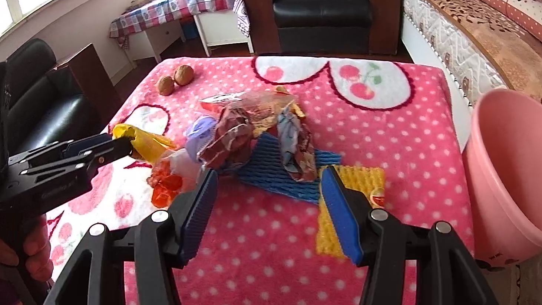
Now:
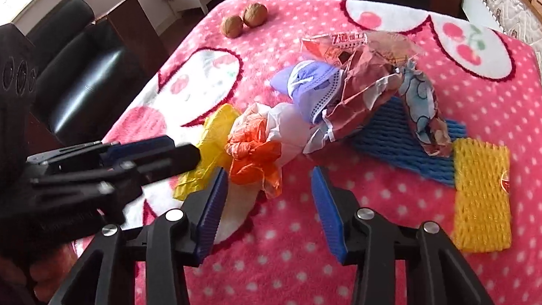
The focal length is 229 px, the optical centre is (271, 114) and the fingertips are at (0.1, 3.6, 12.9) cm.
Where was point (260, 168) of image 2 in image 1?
[169, 195]
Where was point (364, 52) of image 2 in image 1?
[226, 110]
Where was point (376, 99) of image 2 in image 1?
[231, 142]
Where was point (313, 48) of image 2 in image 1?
[207, 107]
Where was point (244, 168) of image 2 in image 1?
[160, 195]
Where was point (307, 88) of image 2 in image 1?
[192, 138]
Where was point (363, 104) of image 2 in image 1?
[223, 147]
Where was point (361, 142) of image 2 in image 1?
[243, 175]
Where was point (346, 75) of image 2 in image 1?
[215, 127]
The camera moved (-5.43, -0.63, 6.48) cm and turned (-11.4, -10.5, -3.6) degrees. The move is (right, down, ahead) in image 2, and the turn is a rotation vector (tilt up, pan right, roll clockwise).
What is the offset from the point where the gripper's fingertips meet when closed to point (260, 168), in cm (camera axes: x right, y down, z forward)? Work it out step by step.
Same point in image 1: (169, 195)
Lens distortion: too large to triangulate
Depth ≈ 14.3 cm
Right of the camera = (x − centre x) × depth / focal length = (260 − 271) × 14.3 / 229 = -0.7 cm
Down from the camera = (y − centre y) × depth / focal length = (168 − 114) × 14.3 / 229 = 3.4 cm
Offset = (right, down, depth) − fingertips = (-0.7, 3.4, 14.3) − (0.1, 3.6, 12.9) = (-0.8, -0.2, 1.4) cm
If I closed now, would that point be between the fingertips? maybe
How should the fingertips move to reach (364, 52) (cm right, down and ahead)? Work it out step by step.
Same point in image 1: (226, 110)
Lens distortion: too large to triangulate
Depth ≈ 12.0 cm
Right of the camera ≈ 5.3 cm
Down from the camera ≈ -3.6 cm
Offset = (right, down, depth) − fingertips = (5.3, -3.6, 12.0) − (0.1, 3.6, 12.9) = (5.2, -7.2, -0.9) cm
If I closed now, would that point be between the fingertips? no
